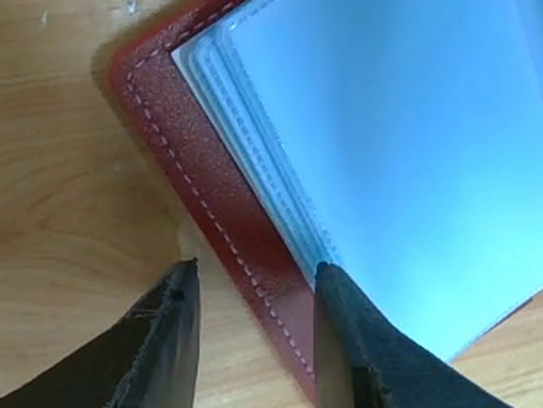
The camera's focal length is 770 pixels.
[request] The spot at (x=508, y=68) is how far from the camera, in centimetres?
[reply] 15.1 centimetres.
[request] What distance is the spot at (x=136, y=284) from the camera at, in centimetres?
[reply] 14.8 centimetres.
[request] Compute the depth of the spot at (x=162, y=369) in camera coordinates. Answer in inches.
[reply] 3.7 inches.
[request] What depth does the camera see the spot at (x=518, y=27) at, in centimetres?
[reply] 14.8 centimetres.
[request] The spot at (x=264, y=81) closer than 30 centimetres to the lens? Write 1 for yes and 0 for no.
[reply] 1
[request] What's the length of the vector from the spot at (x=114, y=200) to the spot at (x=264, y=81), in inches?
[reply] 1.4 inches.
